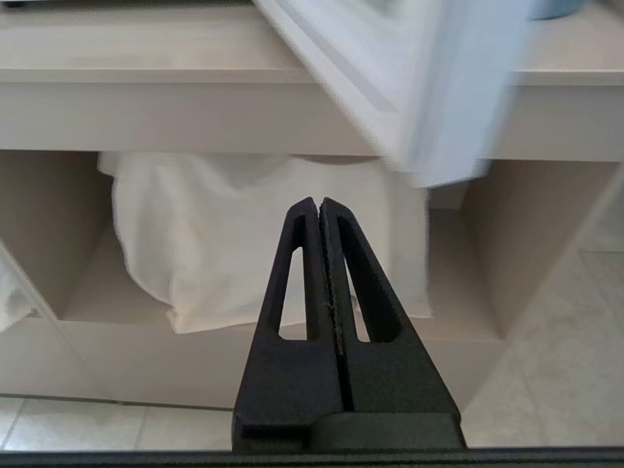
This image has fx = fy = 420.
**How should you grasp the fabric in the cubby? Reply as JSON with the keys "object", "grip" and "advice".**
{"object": "white cloth", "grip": "pinch", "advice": "Pinch a loose edge or fold and pull gently so it doesn't snag on the shelf."}

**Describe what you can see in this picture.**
Black gripper fingers point toward a pale shelf unit with a white cloth draped in its open compartment, while a blurry white panel juts in from above and light tiles cover the floor.

**is the spot at (438, 98) closer than 10 inches to the camera**
Yes.

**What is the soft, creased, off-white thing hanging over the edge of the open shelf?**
A piece of cloth

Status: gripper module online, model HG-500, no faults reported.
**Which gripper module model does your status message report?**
HG-500

**What's the distance to point (407, 258) from the camera position, in inches? Just the number.**
29.3

